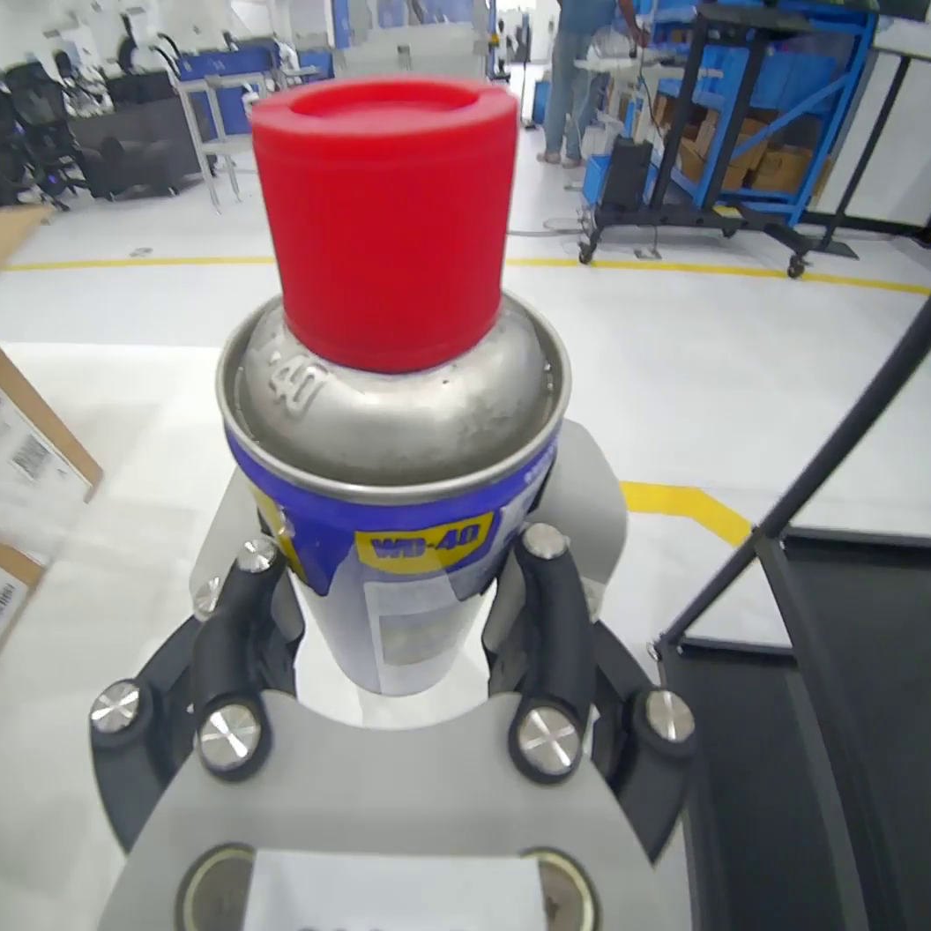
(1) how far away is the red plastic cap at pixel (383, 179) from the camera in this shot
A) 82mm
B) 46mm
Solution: B
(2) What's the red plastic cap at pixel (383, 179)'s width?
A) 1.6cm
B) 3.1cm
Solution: B
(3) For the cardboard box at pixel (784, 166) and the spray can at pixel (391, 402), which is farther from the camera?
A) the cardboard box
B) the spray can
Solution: A
